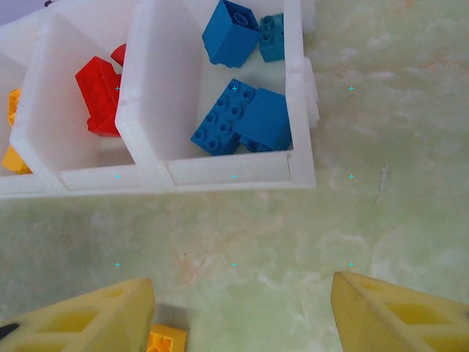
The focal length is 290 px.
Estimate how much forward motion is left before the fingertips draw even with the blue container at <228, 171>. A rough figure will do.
Something like 11 cm.

